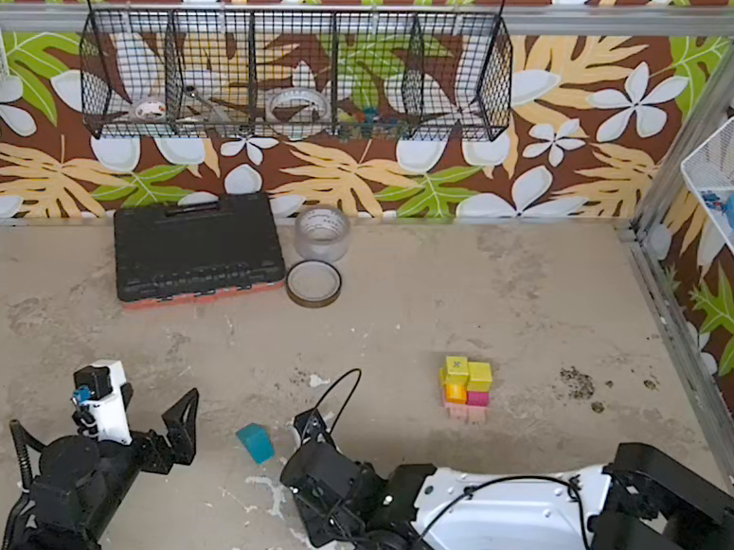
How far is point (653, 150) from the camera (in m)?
1.15
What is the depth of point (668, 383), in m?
1.03
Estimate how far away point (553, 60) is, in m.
1.02
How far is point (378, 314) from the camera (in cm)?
111.0
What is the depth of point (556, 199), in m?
1.24
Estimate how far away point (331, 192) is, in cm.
122.4
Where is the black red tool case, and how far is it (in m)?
(179, 252), 1.130 m
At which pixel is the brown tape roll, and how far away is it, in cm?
(314, 283), 114.2 cm
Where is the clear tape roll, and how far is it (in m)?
(322, 232), 1.212 m
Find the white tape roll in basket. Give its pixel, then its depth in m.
(294, 104), 1.008 m
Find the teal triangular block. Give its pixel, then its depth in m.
(258, 441), 0.960 m
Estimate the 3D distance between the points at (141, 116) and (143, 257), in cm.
23.8
